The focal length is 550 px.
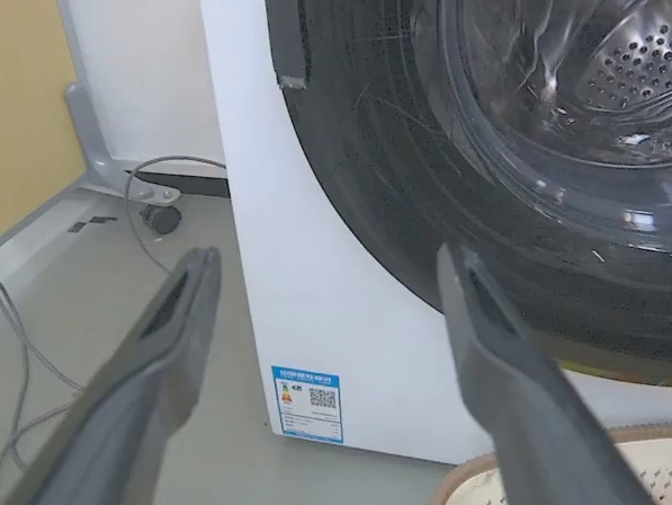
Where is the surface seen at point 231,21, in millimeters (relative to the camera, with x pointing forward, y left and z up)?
(348, 68, 148)

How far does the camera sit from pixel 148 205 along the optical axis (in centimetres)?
103.5

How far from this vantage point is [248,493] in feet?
1.969

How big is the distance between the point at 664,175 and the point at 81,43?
0.979m

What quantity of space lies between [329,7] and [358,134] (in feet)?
0.262

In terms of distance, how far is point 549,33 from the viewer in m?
0.355

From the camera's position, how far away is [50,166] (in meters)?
0.967

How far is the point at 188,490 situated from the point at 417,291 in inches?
14.73

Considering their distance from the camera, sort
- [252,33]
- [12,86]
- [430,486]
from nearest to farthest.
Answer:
1. [252,33]
2. [430,486]
3. [12,86]

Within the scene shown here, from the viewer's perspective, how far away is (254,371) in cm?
74.0

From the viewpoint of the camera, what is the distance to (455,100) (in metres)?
0.367

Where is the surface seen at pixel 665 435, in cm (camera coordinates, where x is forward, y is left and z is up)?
(45.6, -27.3, -15.2)

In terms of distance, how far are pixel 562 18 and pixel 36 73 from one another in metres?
0.865

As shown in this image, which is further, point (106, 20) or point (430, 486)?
point (106, 20)

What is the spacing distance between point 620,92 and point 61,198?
0.949 m

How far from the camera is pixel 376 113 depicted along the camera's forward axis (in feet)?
1.141

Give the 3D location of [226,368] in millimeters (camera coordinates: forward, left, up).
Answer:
(747, 148, -155)

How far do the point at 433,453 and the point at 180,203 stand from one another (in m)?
0.722

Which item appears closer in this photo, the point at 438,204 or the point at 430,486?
the point at 438,204

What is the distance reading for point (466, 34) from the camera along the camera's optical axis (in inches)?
13.77

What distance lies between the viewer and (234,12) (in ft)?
1.128

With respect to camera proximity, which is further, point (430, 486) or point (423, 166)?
point (430, 486)

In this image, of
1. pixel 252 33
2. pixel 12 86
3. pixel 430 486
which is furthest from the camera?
pixel 12 86
